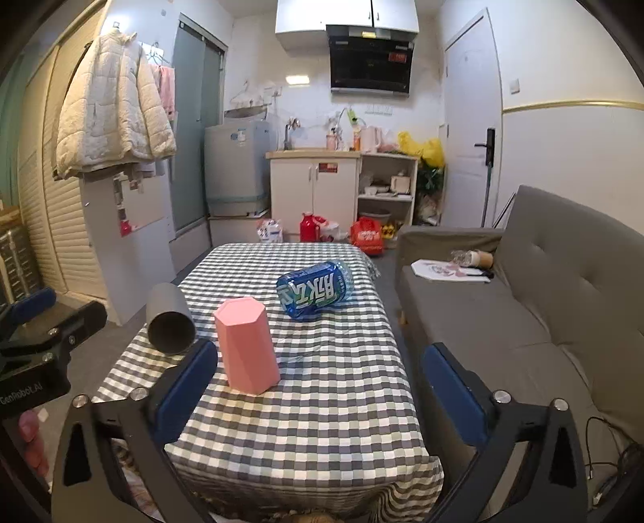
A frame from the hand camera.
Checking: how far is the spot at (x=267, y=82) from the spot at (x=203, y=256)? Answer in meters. 1.78 metres
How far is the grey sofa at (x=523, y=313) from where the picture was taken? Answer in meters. 0.69 metres
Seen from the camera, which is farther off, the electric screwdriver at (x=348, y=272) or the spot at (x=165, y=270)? I can't tell, because I don't see any electric screwdriver.
